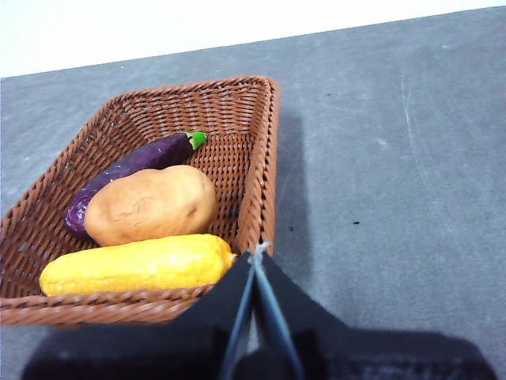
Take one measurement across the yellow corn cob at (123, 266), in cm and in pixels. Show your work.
Actual span ≈ 12.6 cm
Endpoints: (41, 273), (234, 258)
Apparent span = √((234 − 41)² + (273 − 258)²) = 194 px
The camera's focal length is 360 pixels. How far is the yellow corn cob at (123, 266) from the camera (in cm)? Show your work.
Depth = focal length × actual span ÷ apparent span = 360 × 12.6 ÷ 194 = 23.4 cm
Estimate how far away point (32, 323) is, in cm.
18.8
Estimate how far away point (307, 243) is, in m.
0.279
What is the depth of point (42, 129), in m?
0.524
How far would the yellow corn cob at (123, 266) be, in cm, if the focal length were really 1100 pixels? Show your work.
Depth = focal length × actual span ÷ apparent span = 1100 × 12.6 ÷ 194 = 71.4 cm
